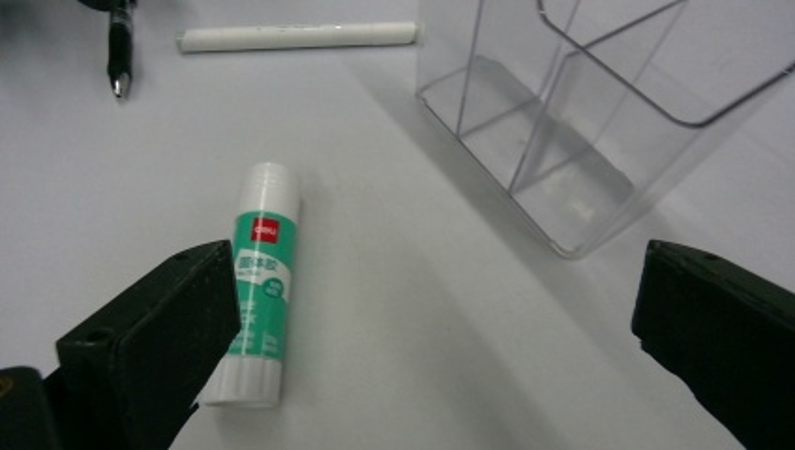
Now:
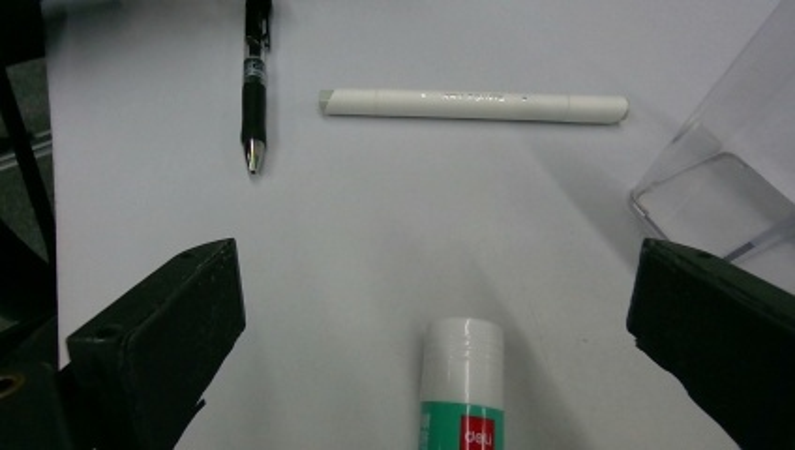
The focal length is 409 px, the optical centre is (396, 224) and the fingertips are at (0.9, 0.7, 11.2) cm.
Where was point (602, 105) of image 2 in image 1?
[397, 28]
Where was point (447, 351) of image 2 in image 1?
[253, 182]
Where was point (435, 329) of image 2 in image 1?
[249, 174]
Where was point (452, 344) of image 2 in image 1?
[257, 178]
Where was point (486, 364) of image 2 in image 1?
[279, 188]
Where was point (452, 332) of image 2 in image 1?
[258, 171]
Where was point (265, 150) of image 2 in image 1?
[130, 81]
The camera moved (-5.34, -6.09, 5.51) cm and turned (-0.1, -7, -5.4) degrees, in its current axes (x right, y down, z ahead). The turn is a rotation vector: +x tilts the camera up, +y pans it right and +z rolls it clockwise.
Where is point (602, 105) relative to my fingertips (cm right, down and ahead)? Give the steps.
Same point in image 1: (397, 28)
Lens distortion: small
With the camera's turn undone = (397, 28) rotated by (0.1, 7, 5.4) degrees = (466, 28)
Disparity in x = 466 - 602 = -136 px
Pixels from centre = 466 - 396 = 70 px
Depth = (focal length × move right - pixels from centre × move ahead) / disparity = (409 × (-5.34) - 70 × 5.51) / (-136) = (-2184.06 - 385.7) / (-136) = -2569.76 / (-136) = 18.9 cm
Right of the camera = (x - centre x) × depth / focal length = (602 - 396) × 18.9 / 409 = 9.5 cm
Down from the camera = (y - centre y) × depth / focal length = (105 - 224) × 18.9 / 409 = -5.5 cm
From the fingertips = (right, down, depth) - fingertips = (9.5, -5.5, 18.9) - (0.9, 0.7, 11.2) = (8.6, -6.2, 7.7) cm
Between the fingers? no
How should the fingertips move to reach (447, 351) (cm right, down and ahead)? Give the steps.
Same point in image 1: (253, 182)
Lens distortion: small
With the camera's turn undone = (253, 182) rotated by (0.1, 7, 5.4) degrees = (311, 172)
Disparity in y = 172 - 351 = -179 px
Pixels from centre = 172 - 224 = -52 px
Depth = (focal length × move down - pixels from centre × move ahead) / disparity = (409 × (-6.09) - (-52) × 5.51) / (-179) = (-2490.81 - (-286.52)) / (-179) = -2204.29 / (-179) = 12.3 cm
Right of the camera = (x - centre x) × depth / focal length = (447 - 396) × 12.3 / 409 = 1.5 cm
Down from the camera = (y - centre y) × depth / focal length = (351 - 224) × 12.3 / 409 = 3.8 cm
From the fingertips = (right, down, depth) - fingertips = (1.5, 3.8, 12.3) - (0.9, 0.7, 11.2) = (0.6, 3.1, 1.1) cm
Between the fingers? no
